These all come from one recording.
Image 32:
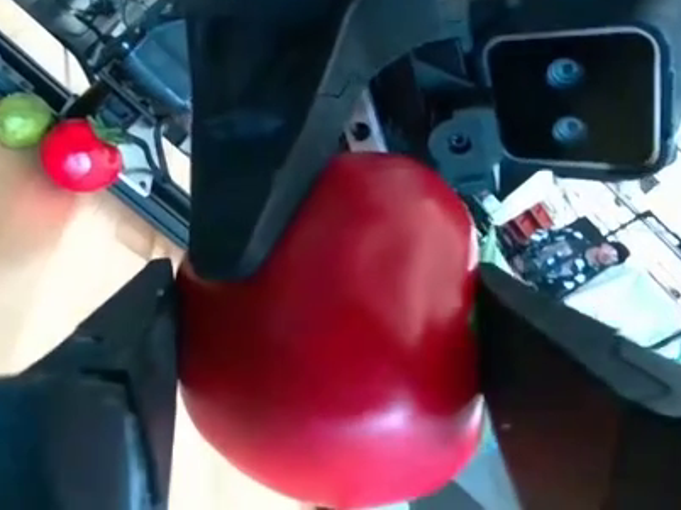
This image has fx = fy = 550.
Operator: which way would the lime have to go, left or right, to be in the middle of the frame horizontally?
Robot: right
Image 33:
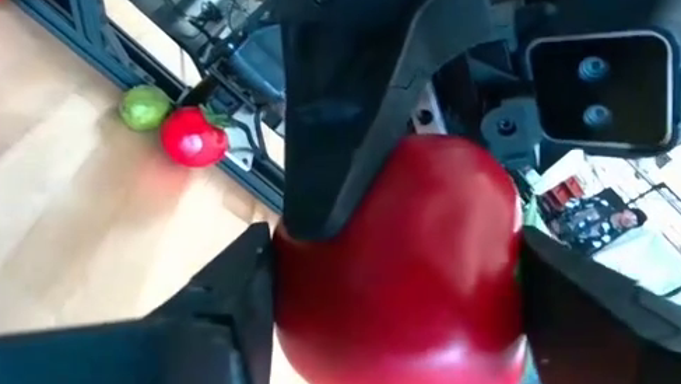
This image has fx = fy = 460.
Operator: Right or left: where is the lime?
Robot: left
